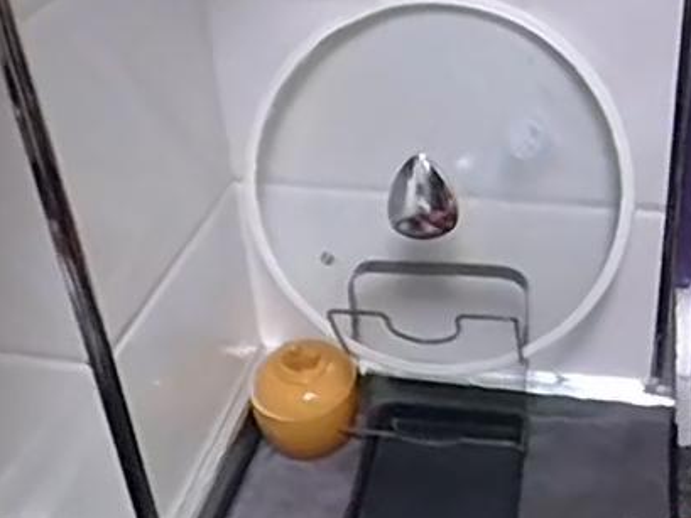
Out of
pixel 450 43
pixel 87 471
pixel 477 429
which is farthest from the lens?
pixel 477 429

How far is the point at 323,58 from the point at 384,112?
0.216 feet

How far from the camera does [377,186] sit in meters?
0.822

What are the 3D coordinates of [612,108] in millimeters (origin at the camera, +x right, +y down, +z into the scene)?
(201, -113, 709)

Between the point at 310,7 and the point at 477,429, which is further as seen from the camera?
the point at 477,429

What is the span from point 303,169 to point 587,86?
260mm

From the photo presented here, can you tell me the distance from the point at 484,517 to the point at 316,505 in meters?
0.150

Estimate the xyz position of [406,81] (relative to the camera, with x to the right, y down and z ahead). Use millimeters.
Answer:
(49, -142, 766)

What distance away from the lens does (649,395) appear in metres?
0.889

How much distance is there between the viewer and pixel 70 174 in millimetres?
886

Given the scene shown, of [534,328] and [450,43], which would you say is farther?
[534,328]

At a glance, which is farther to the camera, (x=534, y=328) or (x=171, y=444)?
(x=171, y=444)

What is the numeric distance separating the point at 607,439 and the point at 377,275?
27.0cm

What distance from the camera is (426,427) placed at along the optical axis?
942mm

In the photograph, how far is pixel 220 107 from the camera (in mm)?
844

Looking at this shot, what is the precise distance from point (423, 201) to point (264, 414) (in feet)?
0.861

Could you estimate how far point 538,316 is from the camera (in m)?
0.848

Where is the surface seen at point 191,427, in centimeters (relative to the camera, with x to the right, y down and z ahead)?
(-14.7, 16.3, 98.1)

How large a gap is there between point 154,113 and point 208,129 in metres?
0.048

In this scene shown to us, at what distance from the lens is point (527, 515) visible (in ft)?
2.818

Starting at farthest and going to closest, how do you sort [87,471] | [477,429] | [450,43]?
[477,429] > [87,471] > [450,43]

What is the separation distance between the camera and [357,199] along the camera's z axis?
835 millimetres

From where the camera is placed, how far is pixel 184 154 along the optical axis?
2.858 feet
